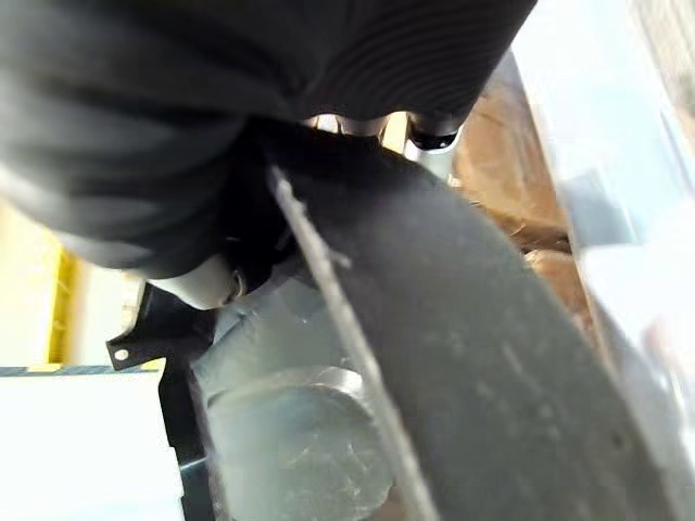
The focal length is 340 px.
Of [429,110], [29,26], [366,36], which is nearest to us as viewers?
[29,26]

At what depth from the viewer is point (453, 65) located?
7.1cm

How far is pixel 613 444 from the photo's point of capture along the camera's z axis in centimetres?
5.2

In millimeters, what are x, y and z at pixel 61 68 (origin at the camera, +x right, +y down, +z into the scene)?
(-31, -24, 39)

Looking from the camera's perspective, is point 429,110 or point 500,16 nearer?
point 500,16

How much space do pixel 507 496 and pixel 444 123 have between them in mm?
89

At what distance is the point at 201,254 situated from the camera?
0.082m

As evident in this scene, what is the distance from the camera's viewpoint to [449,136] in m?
0.106

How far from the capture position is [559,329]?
6.2cm

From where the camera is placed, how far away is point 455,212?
6.9 centimetres

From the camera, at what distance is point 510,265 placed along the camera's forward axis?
0.219 feet

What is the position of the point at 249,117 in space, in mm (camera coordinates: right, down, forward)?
(-15, -28, 61)

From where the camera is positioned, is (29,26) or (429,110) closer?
(29,26)

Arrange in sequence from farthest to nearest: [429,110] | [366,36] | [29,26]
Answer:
[429,110] → [366,36] → [29,26]

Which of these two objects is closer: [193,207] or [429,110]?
[193,207]

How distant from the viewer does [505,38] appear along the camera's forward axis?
6.9 centimetres

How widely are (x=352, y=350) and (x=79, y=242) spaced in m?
0.054

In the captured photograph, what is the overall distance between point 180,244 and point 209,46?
4.2 centimetres

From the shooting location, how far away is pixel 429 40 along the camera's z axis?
0.062m

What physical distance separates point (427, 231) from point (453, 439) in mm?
35

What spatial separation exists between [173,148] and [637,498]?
0.084 m

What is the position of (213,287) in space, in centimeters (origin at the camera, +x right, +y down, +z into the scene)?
(-3.3, 0.3, 9.6)
